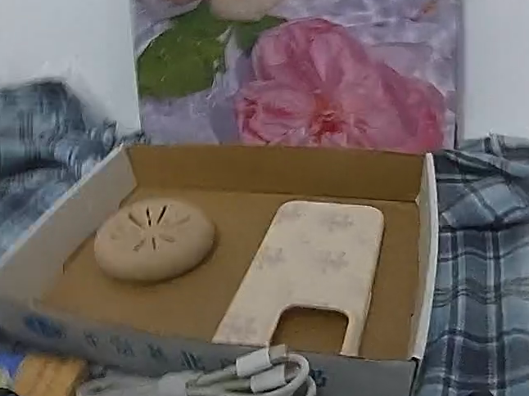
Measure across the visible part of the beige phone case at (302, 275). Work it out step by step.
Actual size ≈ 6.9 cm
Edges: (249, 266), (371, 288)
Size in pixels = √((371 − 249)² + (288 − 266)²) = 124 px
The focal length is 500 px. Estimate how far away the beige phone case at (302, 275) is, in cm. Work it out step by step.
Distance = focal length × actual size / size in pixels = 500 × 6.9 / 124 = 27.8 cm
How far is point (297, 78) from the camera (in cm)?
38.4
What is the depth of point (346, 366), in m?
0.19
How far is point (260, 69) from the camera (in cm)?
39.6
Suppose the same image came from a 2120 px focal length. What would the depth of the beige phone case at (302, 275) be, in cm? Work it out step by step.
Distance = focal length × actual size / size in pixels = 2120 × 6.9 / 124 = 118.0 cm
